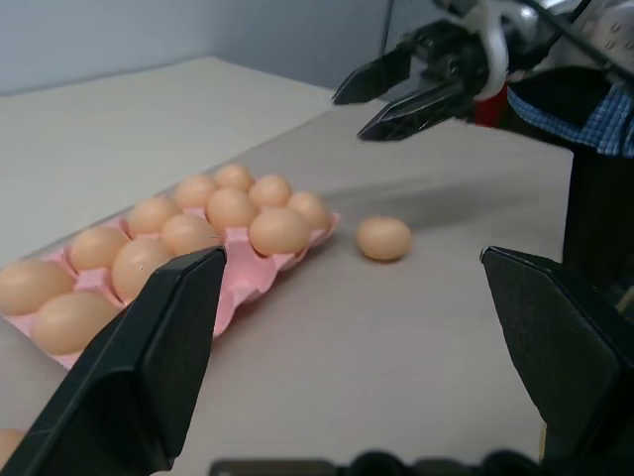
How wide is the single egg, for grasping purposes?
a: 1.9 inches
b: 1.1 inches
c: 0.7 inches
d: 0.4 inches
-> a: 1.9 inches
